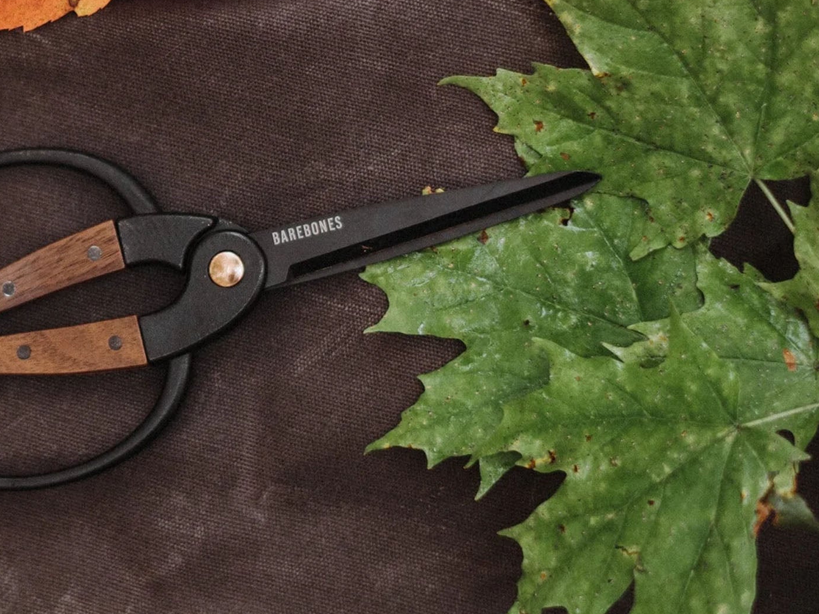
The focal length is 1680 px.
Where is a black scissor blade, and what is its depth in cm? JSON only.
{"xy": [405, 225], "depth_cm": 47.9}
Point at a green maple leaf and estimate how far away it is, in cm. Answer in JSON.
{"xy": [666, 472], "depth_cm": 44.4}
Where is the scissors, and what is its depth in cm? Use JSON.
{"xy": [172, 328], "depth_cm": 49.2}
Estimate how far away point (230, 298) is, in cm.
49.0
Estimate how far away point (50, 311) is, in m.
0.51
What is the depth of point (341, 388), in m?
0.50
